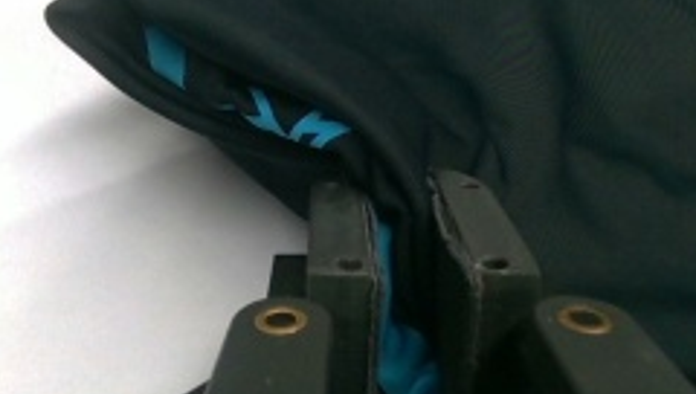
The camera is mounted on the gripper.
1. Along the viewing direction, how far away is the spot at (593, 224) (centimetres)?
12.6cm.
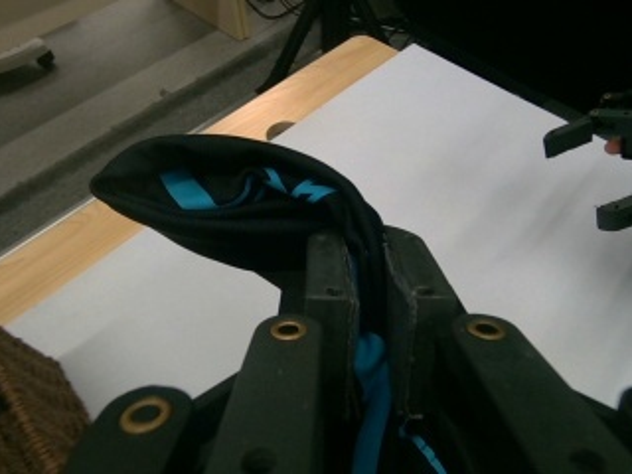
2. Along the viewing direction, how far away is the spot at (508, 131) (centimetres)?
53.4cm.
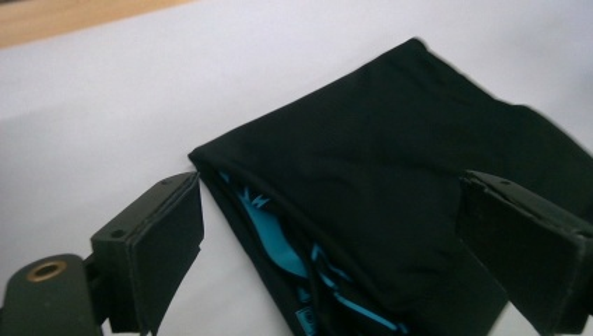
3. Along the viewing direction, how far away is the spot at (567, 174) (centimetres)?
17.6cm.
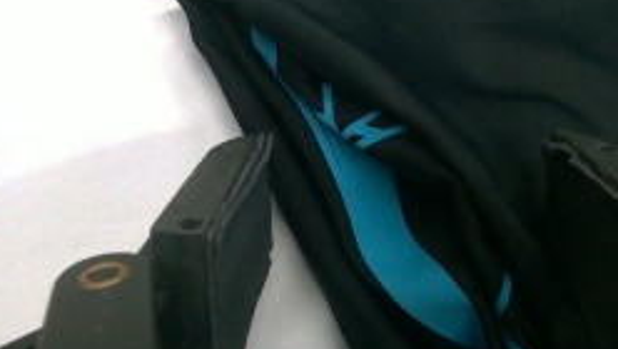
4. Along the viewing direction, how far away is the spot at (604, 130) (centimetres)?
10.0cm.
